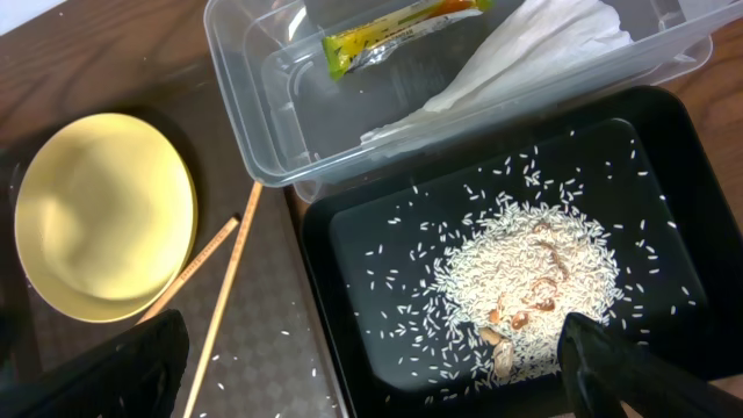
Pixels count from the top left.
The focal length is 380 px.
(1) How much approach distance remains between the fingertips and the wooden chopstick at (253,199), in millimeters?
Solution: 230mm
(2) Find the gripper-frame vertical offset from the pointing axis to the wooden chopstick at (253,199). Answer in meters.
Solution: down by 0.059m
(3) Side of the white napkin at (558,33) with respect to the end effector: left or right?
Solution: right
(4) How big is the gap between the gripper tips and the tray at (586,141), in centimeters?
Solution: 26.6cm
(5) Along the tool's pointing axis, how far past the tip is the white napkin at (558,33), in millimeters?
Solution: 235mm
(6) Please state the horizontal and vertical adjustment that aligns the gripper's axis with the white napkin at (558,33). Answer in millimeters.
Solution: right by 140mm / up by 74mm
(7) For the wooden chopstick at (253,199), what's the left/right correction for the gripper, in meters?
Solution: left by 0.102m
